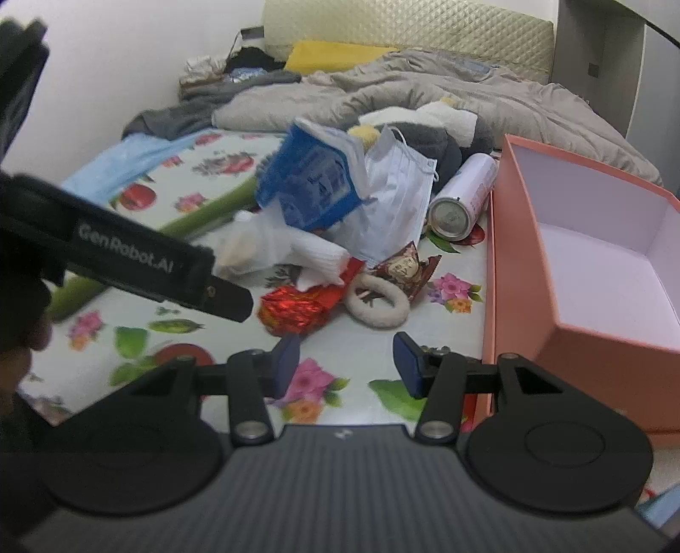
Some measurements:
What's the depth of point (462, 56) in this frame (meters)? Answer in JSON.
Answer:
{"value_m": 1.480}
how far between the white face mask at (395, 199) and the grey duvet at (425, 93)
Report lengths in meters. Answer in JSON.
Answer:
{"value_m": 0.413}
Let me check the distance from the white can at (463, 199) to point (453, 190). Report lengths in meters. Answer in JSON.
Answer:
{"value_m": 0.021}
The yellow pillow at (335, 55) to point (389, 293), how far (meters)? Answer in JSON.
Answer:
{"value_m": 1.680}
am i right that the yellow pillow at (335, 55) is further from camera than the grey duvet at (425, 93)
Answer in JSON.
Answer:
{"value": true}
